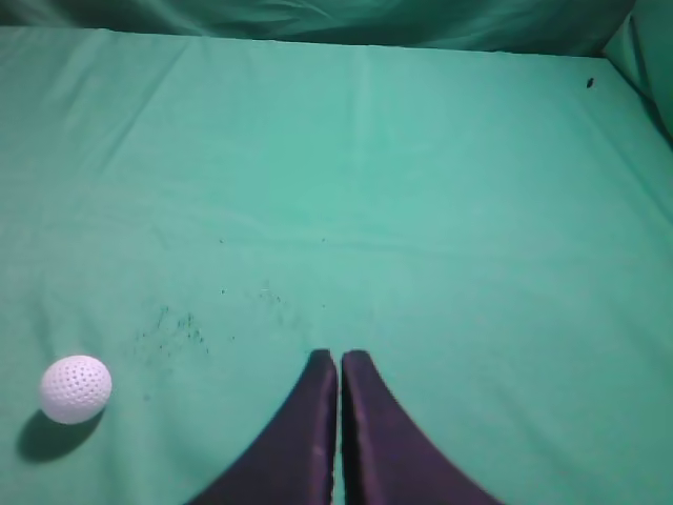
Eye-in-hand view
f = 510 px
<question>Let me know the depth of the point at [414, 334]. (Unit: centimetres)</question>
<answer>I'd say 36.0 cm.</answer>
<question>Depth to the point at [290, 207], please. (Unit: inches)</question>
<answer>Somewhere near 17.7 in.</answer>
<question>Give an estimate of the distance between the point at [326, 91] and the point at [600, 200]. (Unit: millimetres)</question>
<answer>That's roughly 304 mm.</answer>
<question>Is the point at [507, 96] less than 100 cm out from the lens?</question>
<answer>Yes</answer>
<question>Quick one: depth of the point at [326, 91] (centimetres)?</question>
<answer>Maybe 58.2 cm.</answer>
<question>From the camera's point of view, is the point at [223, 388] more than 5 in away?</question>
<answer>Yes</answer>
